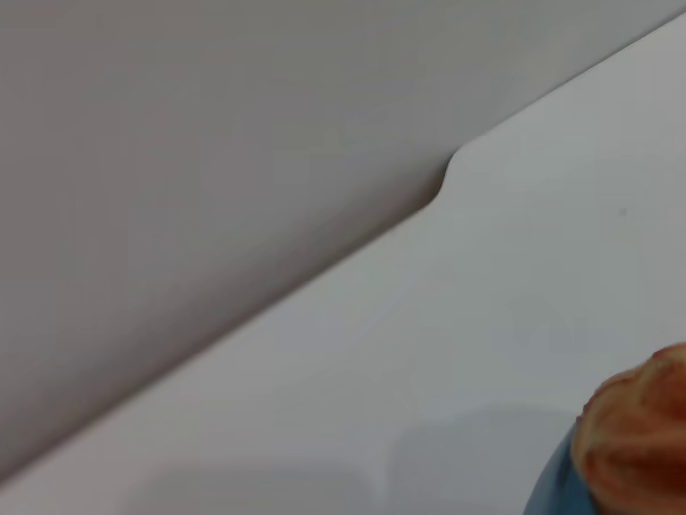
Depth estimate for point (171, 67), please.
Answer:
260 mm
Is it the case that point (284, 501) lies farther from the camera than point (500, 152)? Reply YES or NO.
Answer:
NO
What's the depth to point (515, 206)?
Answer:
415 mm
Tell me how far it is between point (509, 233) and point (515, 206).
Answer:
23 mm
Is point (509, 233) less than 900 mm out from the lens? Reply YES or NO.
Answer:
YES
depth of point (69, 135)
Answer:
250 mm
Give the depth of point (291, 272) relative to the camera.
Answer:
407 mm
